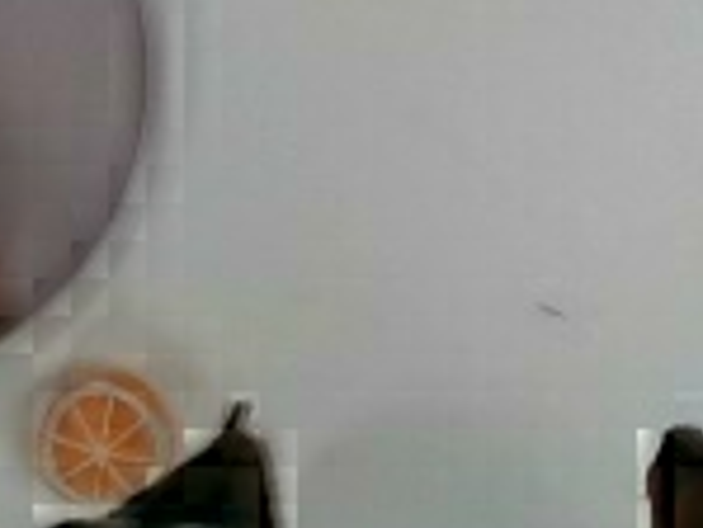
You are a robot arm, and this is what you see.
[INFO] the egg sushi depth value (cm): Not in this picture
